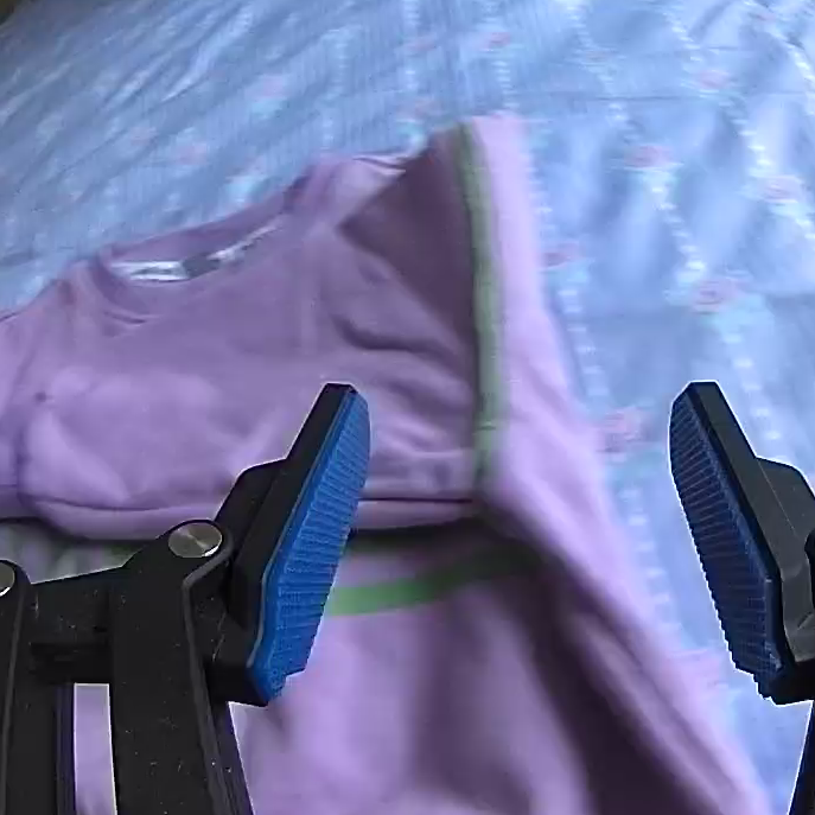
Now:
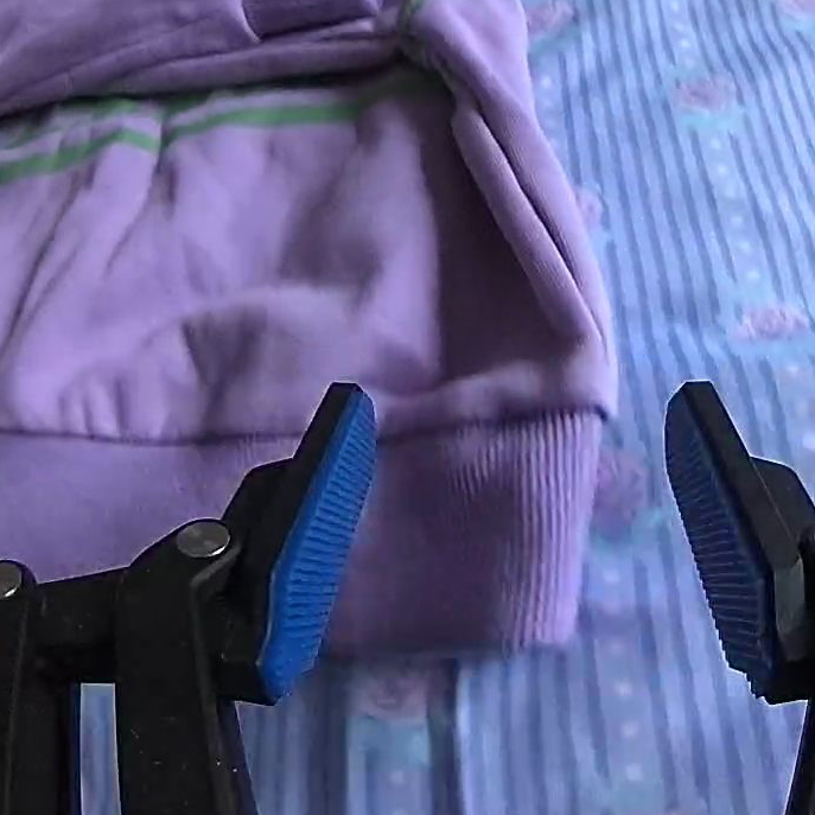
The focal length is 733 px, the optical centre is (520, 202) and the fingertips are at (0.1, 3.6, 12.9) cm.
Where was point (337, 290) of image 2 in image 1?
[493, 813]
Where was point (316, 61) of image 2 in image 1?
[381, 530]
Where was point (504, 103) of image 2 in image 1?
[613, 600]
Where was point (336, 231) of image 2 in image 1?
[469, 750]
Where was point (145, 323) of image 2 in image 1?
out of view
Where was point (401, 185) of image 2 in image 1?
[526, 706]
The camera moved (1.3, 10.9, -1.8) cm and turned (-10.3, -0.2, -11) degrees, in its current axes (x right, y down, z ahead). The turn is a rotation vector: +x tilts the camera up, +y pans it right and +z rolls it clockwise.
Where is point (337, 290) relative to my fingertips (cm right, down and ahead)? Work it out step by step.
In image 1: (493, 813)
Lens distortion: too large to triangulate
Depth ≈ 19.0 cm
Right of the camera ≈ -4.9 cm
Down from the camera ≈ 2.3 cm
Offset = (right, down, depth) − fingertips = (-4.9, 2.3, 19.0) − (0.1, 3.6, 12.9) = (-5.0, -1.3, 6.1) cm
Between the fingers? no
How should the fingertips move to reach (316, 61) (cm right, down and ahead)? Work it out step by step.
In image 1: (381, 530)
Lens distortion: too large to triangulate
Depth ≈ 25.4 cm
Right of the camera ≈ -7.4 cm
Down from the camera ≈ -5.1 cm
Offset = (right, down, depth) − fingertips = (-7.4, -5.1, 25.4) − (0.1, 3.6, 12.9) = (-7.5, -8.7, 12.5) cm
Between the fingers? no
